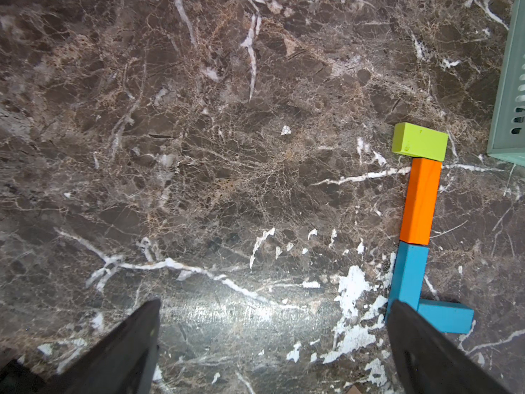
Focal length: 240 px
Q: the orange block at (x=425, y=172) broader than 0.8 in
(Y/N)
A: Y
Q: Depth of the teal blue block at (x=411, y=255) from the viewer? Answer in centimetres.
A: 26.7 cm from the camera.
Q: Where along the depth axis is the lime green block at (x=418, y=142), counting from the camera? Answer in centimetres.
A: It's roughly 26.0 cm from the lens.
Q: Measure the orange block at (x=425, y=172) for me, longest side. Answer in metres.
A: It's about 0.090 m long.
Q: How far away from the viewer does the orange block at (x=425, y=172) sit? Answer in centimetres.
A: I'd estimate 26.5 cm.
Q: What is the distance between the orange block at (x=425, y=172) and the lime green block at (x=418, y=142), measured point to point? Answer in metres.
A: Close to 0.033 m.
